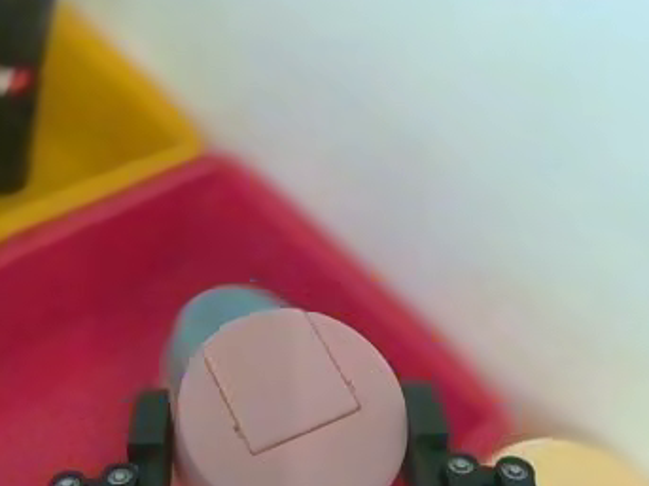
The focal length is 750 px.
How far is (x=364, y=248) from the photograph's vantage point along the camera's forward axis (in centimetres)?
33.7

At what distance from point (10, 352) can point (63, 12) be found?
173 mm

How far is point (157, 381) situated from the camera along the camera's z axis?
0.317m

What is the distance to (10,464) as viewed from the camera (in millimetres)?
272

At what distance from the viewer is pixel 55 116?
37.7 centimetres

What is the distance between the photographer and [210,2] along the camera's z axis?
338mm

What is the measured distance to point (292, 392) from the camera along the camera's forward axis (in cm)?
14.8

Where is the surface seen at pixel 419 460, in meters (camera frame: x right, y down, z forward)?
(0.019, 0.044, 0.152)

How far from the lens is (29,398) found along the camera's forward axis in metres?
0.290

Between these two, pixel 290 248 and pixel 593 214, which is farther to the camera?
pixel 290 248

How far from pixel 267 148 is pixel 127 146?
0.069 m

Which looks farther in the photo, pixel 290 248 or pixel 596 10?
pixel 290 248

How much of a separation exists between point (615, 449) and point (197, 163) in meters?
0.207

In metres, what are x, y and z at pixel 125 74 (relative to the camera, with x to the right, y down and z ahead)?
(-0.095, -0.080, 0.348)

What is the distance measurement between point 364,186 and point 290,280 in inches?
2.08

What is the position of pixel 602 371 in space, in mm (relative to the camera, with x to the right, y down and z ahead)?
(105, 49, 292)

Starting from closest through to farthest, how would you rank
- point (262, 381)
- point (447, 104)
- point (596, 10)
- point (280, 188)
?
point (262, 381) → point (596, 10) → point (447, 104) → point (280, 188)

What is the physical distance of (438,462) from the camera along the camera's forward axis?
15.3 cm

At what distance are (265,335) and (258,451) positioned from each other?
25 millimetres

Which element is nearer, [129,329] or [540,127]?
[540,127]

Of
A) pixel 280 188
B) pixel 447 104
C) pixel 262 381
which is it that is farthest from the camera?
pixel 280 188

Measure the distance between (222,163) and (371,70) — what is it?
7.8 cm

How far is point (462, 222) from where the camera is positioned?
1.011 feet
